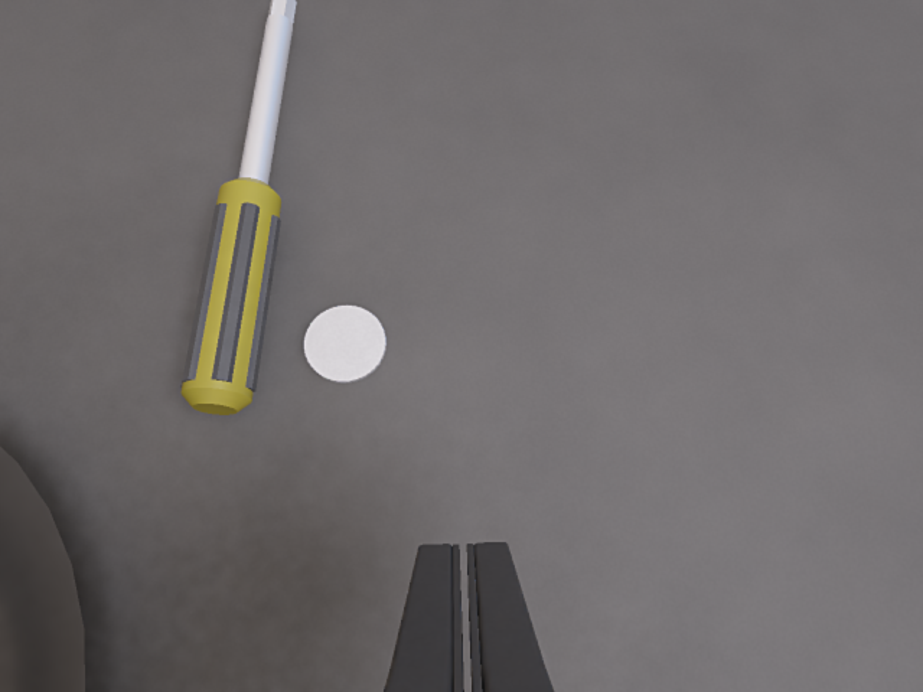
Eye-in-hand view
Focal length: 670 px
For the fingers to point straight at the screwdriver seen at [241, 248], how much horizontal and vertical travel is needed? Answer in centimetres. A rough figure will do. left 5 centimeters and up 3 centimeters
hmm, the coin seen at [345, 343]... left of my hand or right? left
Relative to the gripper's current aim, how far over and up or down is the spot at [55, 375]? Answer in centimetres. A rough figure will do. left 10 centimeters and up 0 centimeters
